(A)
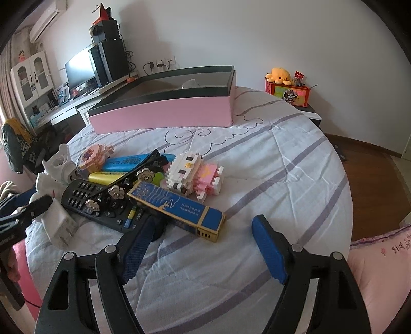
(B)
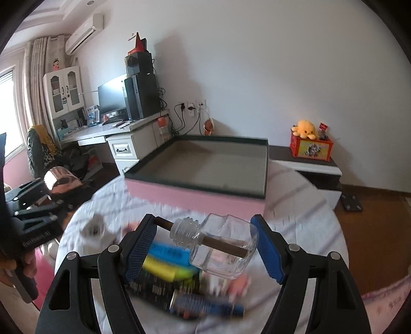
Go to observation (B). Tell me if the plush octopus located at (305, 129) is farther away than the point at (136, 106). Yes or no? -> no
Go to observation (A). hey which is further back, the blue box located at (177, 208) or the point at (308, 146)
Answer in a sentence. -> I'd go with the point at (308, 146).
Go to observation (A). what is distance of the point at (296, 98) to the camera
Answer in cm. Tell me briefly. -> 89.9 centimetres or so.
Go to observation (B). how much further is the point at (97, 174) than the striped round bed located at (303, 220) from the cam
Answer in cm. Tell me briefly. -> by 177.6 centimetres
